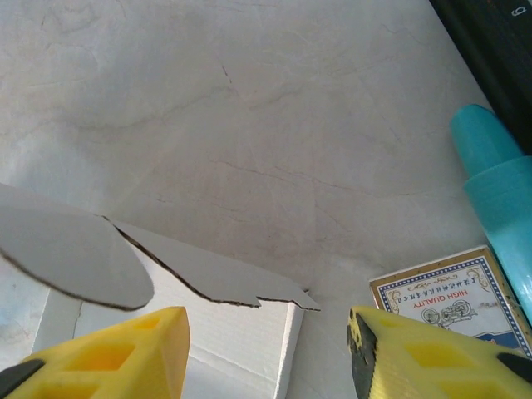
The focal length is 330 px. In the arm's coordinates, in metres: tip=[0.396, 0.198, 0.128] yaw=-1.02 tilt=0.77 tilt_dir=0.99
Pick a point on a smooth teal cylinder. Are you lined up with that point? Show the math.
Smooth teal cylinder: pixel (499, 184)
Going straight down, the gripper lands at: (340, 297)
Offset right in the picture ≈ 0.080 m
Offset up in the picture ≈ 0.052 m
Picture right, in the arm's axes = (cos(yaw), sin(yaw)) = (cos(-1.02), sin(-1.02)) = (0.523, -0.852)
Picture up, in the arm's axes = (-sin(yaw), cos(yaw)) = (0.852, 0.523)
Move = offset right × picture right + offset up × picture up = 0.080 × (0.523, -0.852) + 0.052 × (0.852, 0.523) = (0.086, -0.041) m
Goal = tip + move = (0.396, 0.198) + (0.086, -0.041) = (0.482, 0.157) m
Distance to move = √(0.086² + (-0.041)²) = 0.095 m
Lined up (within 0.02 m)? 0.095 ≥ 0.02, so no
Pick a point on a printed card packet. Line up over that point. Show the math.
Printed card packet: pixel (449, 300)
Going straight down, the gripper lands at: (340, 297)
Offset right in the picture ≈ 0.055 m
Offset up in the picture ≈ 0.000 m
Picture right, in the arm's axes = (cos(yaw), sin(yaw)) = (cos(-1.02), sin(-1.02)) = (0.523, -0.852)
Picture up, in the arm's axes = (-sin(yaw), cos(yaw)) = (0.852, 0.523)
Move = offset right × picture right + offset up × picture up = 0.055 × (0.523, -0.852) + 0.000 × (0.852, 0.523) = (0.029, -0.047) m
Goal = tip + move = (0.396, 0.198) + (0.029, -0.047) = (0.425, 0.151) m
Distance to move = √(0.029² + (-0.047)²) = 0.055 m
Lined up before moving (within 0.02 m)? 0.055 ≥ 0.02, so no
